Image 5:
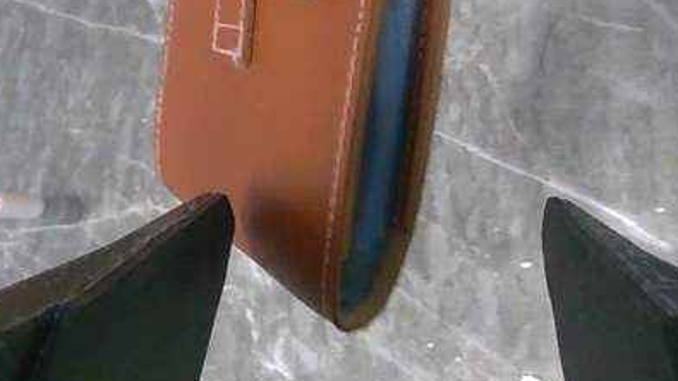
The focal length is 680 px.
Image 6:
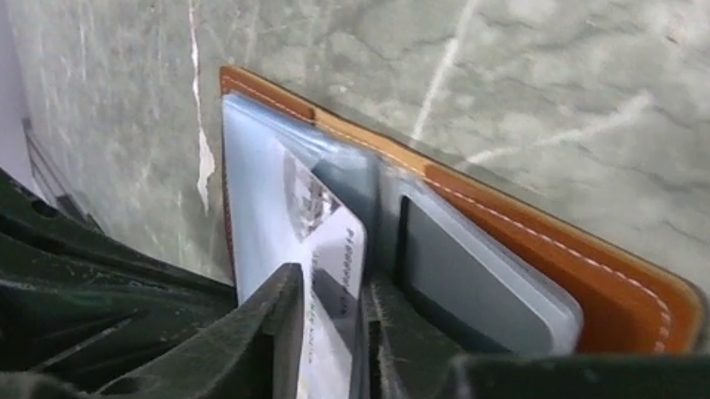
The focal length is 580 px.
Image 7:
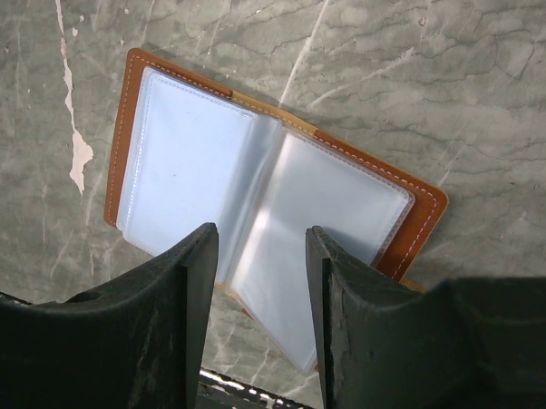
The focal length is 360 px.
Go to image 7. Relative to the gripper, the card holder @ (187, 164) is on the left.
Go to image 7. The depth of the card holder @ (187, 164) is 6.8in.
